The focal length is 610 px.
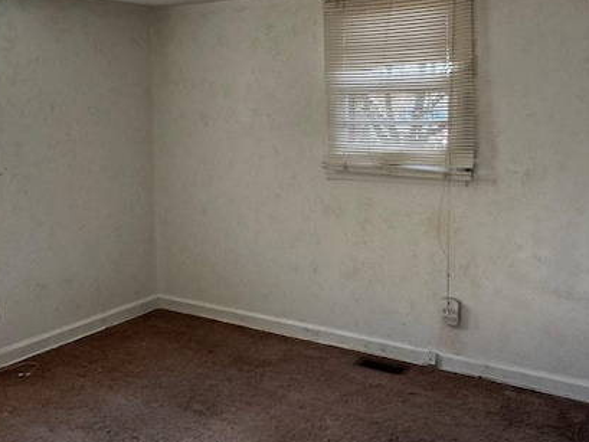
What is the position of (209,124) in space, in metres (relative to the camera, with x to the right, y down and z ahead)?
(-0.62, -0.70, 4.39)

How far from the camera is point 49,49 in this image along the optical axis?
3770 millimetres

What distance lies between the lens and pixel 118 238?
4.44 m

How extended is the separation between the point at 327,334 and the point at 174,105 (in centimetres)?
199

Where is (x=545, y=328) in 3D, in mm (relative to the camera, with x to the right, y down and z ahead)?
(1334, 570, 3417)

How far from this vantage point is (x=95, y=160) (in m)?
4.19

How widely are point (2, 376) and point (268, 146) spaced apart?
7.12 ft

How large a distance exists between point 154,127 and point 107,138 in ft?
1.55

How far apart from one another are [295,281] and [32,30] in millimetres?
2341

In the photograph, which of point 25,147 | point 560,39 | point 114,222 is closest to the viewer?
point 560,39

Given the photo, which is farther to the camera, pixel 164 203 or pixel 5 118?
pixel 164 203

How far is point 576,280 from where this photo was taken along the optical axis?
3.29 m

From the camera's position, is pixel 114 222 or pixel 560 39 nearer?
pixel 560 39

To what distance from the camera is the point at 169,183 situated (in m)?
4.65

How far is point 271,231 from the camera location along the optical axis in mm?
4264

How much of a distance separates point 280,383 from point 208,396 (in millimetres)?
418

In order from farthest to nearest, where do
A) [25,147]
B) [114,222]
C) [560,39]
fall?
1. [114,222]
2. [25,147]
3. [560,39]

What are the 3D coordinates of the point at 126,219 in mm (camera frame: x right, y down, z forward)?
(-1247, -12, 4488)

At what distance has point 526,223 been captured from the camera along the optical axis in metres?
3.38

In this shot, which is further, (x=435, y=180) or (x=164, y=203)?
(x=164, y=203)

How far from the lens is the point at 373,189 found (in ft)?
12.5

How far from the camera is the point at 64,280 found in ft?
13.3

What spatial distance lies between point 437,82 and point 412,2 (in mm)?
480
